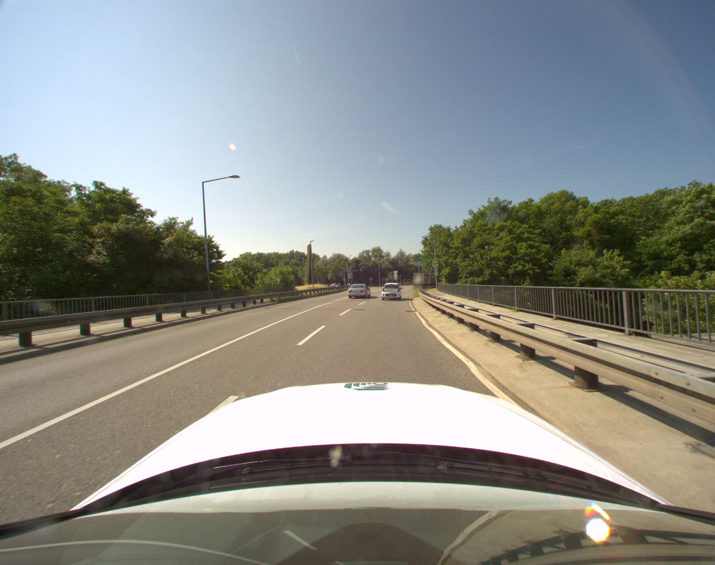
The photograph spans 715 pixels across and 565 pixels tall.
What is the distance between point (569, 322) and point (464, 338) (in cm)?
350

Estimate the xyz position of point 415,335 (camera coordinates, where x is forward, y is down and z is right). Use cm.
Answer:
(763, 153, 151)

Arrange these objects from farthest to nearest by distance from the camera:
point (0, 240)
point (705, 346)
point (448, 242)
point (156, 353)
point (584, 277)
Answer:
point (448, 242), point (584, 277), point (0, 240), point (156, 353), point (705, 346)

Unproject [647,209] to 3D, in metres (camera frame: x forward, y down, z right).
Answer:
(45.06, -11.83, 47.90)

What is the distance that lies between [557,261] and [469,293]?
24.4 meters

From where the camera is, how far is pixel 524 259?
3097 cm

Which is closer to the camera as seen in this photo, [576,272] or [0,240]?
[0,240]

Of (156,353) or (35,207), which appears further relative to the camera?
(35,207)

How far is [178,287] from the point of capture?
1997 centimetres

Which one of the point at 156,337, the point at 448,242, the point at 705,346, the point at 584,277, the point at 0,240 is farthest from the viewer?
the point at 448,242

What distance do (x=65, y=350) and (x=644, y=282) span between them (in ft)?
180

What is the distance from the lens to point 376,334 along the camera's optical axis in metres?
7.64

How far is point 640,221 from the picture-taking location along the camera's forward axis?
45.0 metres

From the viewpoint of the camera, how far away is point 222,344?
6752 millimetres

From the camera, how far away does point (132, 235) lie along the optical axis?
15533 mm

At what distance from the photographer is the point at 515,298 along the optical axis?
10.5 meters

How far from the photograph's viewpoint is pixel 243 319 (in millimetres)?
11385

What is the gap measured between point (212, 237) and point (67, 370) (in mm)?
18774

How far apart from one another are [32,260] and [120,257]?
4.87 metres

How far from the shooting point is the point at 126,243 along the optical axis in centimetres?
1679

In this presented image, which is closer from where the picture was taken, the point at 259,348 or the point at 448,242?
the point at 259,348

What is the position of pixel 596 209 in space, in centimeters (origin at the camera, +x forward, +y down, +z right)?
(4602, -1206, 4020)

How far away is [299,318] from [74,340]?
6.67 m
